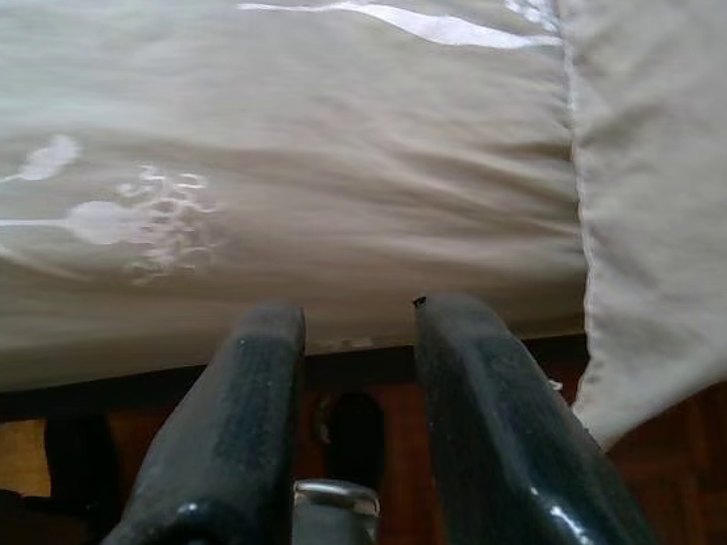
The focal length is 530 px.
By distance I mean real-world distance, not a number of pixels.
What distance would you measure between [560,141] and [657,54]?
0.185 ft

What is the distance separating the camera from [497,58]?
0.251m

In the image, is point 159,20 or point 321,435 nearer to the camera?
point 159,20

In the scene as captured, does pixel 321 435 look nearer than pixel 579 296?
No

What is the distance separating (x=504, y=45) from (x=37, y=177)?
8.87 inches

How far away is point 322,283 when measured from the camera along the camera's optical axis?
0.828ft

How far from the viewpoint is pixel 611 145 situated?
0.247m

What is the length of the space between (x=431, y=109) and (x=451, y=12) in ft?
0.161

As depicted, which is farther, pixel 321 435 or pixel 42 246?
pixel 321 435

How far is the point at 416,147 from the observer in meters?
0.246

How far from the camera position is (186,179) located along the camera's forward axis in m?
0.240

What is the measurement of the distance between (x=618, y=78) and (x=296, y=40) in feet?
0.493

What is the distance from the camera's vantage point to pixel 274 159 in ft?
0.797

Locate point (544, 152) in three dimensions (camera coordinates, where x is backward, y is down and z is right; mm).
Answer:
(-249, -55, 84)

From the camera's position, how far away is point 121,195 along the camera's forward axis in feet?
0.781

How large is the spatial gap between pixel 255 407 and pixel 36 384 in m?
0.266

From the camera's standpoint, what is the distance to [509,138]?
248 mm

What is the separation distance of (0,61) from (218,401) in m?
0.264

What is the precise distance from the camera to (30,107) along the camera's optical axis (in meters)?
0.240

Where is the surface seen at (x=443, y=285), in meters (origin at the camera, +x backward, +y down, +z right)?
(-0.258, 0.007, 0.038)

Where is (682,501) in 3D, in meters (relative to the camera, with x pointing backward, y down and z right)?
(-0.792, 0.339, 0.473)
